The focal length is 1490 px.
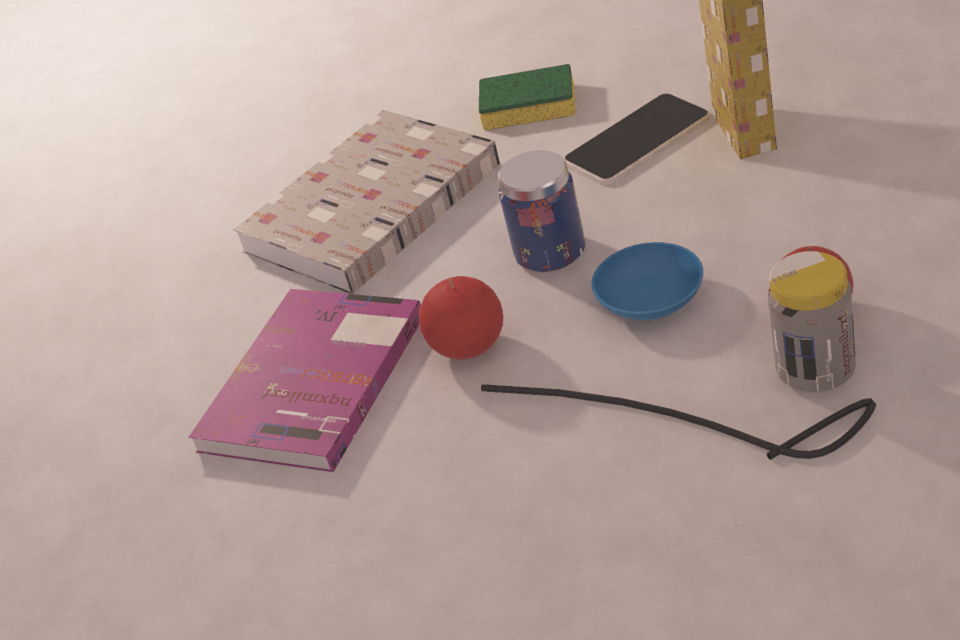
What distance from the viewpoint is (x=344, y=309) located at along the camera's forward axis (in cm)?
147.1

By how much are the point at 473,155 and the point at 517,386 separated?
35.4cm

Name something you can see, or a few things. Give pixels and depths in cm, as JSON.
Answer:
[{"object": "phone", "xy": [636, 138], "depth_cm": 161.6}, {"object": "jar", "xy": [812, 321], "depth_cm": 122.1}]

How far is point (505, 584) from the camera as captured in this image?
3.897ft

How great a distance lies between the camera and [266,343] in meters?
1.46

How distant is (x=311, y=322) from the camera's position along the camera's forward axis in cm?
146.6

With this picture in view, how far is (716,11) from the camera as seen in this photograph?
4.850ft

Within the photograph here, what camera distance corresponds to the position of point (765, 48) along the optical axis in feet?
4.87

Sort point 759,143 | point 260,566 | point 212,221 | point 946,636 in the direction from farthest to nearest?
point 212,221 > point 759,143 > point 260,566 > point 946,636

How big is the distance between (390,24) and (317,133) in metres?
0.25

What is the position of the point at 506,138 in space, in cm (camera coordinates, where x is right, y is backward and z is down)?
(3.0, -168.4, -20.5)

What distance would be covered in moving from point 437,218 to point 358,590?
19.75 inches

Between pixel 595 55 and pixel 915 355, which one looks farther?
pixel 595 55

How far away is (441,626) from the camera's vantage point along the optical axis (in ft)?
3.83

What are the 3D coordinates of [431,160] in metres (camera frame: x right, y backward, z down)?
(-0.053, -1.624, -0.173)

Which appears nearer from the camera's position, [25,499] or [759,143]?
[25,499]

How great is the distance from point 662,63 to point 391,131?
0.33 meters

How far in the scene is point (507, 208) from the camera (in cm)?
144.4
